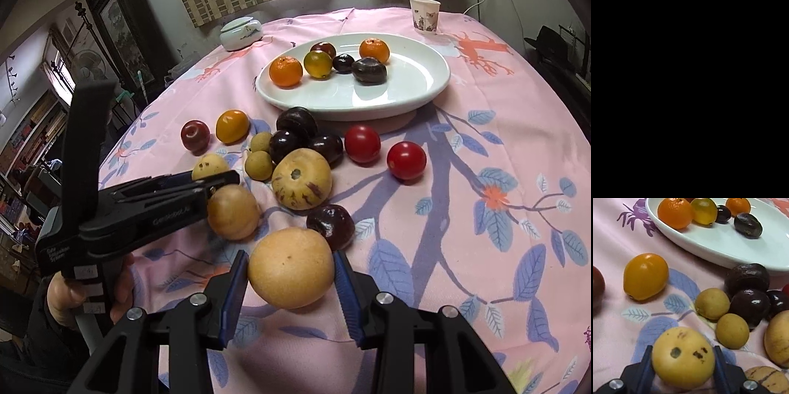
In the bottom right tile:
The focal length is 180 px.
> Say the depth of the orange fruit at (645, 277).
14.3 cm
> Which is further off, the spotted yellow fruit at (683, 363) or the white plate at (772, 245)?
the white plate
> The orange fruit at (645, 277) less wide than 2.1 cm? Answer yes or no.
no
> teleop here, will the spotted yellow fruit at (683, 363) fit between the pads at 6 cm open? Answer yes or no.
yes
